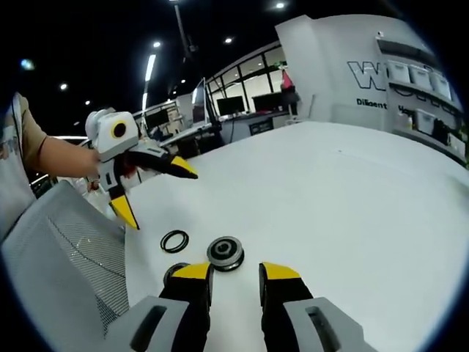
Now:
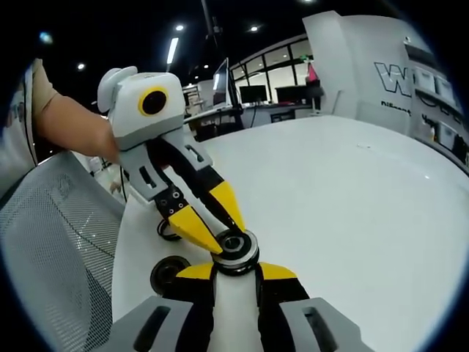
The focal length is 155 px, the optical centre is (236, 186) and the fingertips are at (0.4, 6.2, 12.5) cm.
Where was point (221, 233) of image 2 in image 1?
[215, 240]
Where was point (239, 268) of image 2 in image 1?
[230, 266]
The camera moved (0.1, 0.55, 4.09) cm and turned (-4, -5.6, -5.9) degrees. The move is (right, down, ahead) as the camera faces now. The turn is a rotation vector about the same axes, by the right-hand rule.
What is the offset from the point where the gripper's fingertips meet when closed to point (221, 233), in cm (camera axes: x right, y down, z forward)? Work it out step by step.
In image 1: (215, 240)
Lens distortion: small
With the camera's turn undone = (215, 240) rotated by (4, 5.6, 5.9) degrees = (226, 226)
Shift in y = 226 - 233 = -7 px, too small to triangulate
Depth by eye ≈ 13.7 cm
Right of the camera = (x - centre x) × depth / focal length = (221 - 236) × 13.7 / 155 = -1.3 cm
Down from the camera = (y - centre y) × depth / focal length = (233 - 186) × 13.7 / 155 = 4.2 cm
From the fingertips = (right, down, depth) - fingertips = (-1.3, 4.2, 13.7) - (0.4, 6.2, 12.5) = (-1.7, -2.0, 1.2) cm
If I closed now, would that point be between the fingertips? no
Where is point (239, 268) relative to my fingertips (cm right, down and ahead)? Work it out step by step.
In image 1: (230, 266)
Lens distortion: small
With the camera's turn undone = (230, 266) rotated by (4, 5.6, 5.9) degrees = (238, 252)
Shift in y = 252 - 268 = -16 px
Pixels from centre = 252 - 186 = 66 px
Depth = (focal length × move down - pixels from centre × move ahead) / shift = (155 × 0.55 - 66 × 4.09) / (-16) = (85.25 - 269.94) / (-16) = -184.69 / (-16) = 11.5 cm
Right of the camera ≈ 0.2 cm
Down from the camera ≈ 6.8 cm
From the fingertips = (right, down, depth) - fingertips = (0.2, 6.8, 11.5) - (0.4, 6.2, 12.5) = (-0.2, 0.6, -1.0) cm
If I closed now, would that point be between the fingertips? yes
